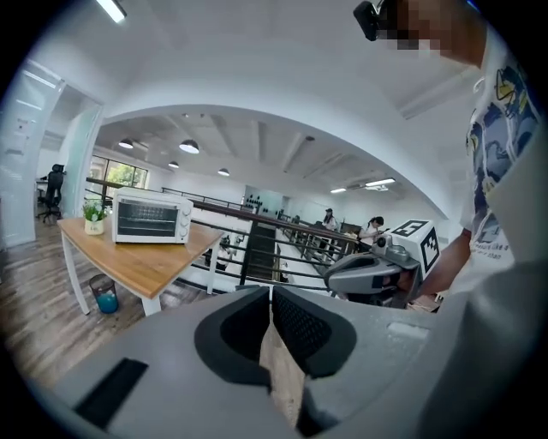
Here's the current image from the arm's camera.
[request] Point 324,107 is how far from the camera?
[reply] 135 cm
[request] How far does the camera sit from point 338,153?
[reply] 363 cm
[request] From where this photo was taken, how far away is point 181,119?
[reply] 302 cm
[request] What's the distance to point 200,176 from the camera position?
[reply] 547 cm
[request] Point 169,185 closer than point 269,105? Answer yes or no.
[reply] no
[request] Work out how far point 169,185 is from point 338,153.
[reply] 726 cm
